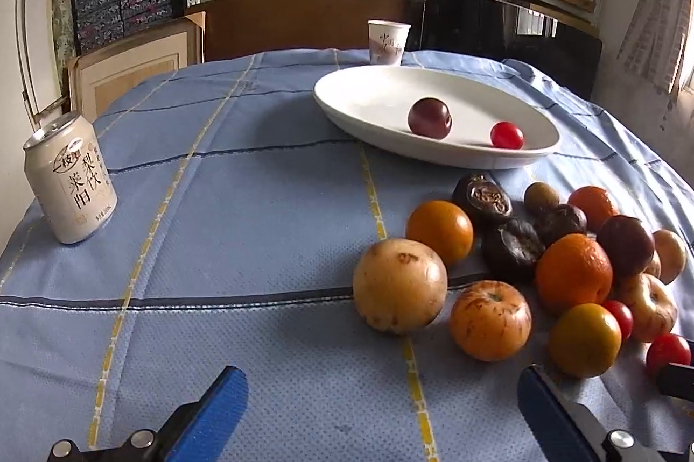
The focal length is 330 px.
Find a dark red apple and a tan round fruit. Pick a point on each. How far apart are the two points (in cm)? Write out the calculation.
Dark red apple: at (624, 237), depth ≈ 15.6 cm
Tan round fruit: at (400, 279), depth ≈ 14.1 cm
Difference in the image plane ≈ 13.7 cm
Depth difference = 15.6 - 14.1 = 1.5 cm
Straight-line distance = √(difference in the image plane² + depth difference²) = √(13.7² + 1.5²) = 13.8 cm
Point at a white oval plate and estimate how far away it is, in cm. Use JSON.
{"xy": [370, 101], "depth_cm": 34.0}
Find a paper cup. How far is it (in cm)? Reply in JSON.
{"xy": [387, 36], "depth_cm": 43.7}
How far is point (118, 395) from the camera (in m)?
0.115
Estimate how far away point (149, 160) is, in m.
0.247
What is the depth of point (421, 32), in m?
1.044
